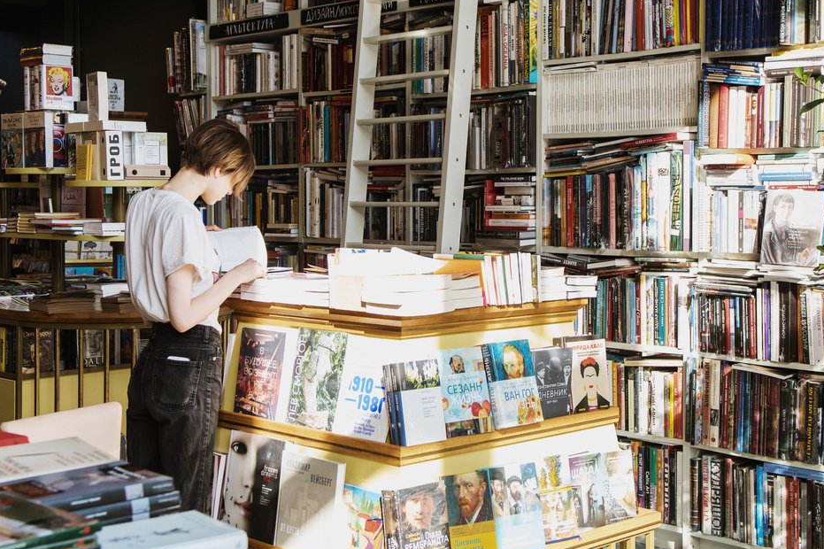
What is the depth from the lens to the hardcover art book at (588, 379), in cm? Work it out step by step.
Edge pixels: (586, 338), (593, 411)
Real span across the view ≈ 21.9 cm
Apparent span = sqrt((593 - 586)^2 + (411 - 338)^2) = 73 px
Focal length ≈ 1050 px
Distance = focal length * real span / apparent span = 1050 * 21.9 / 73 = 315.0 cm
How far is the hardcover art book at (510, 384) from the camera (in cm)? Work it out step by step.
Edge pixels: (503, 341), (518, 426)
Real span across the view ≈ 24.3 cm
Apparent span = sqrt((518 - 503)^2 + (426 - 341)^2) = 86 px
Distance = focal length * real span / apparent span = 1050 * 24.3 / 86 = 296.7 cm
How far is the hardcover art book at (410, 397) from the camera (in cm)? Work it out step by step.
Edge pixels: (408, 361), (418, 445)
Real span across the view ≈ 21.8 cm
Apparent span = sqrt((418 - 408)^2 + (445 - 361)^2) = 85 px
Distance = focal length * real span / apparent span = 1050 * 21.8 / 85 = 269.3 cm
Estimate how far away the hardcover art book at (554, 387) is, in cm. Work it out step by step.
Edge pixels: (550, 346), (559, 417)
Real span across the view ≈ 20.8 cm
Apparent span = sqrt((559 - 550)^2 + (417 - 346)^2) = 72 px
Distance = focal length * real span / apparent span = 1050 * 20.8 / 72 = 303.3 cm
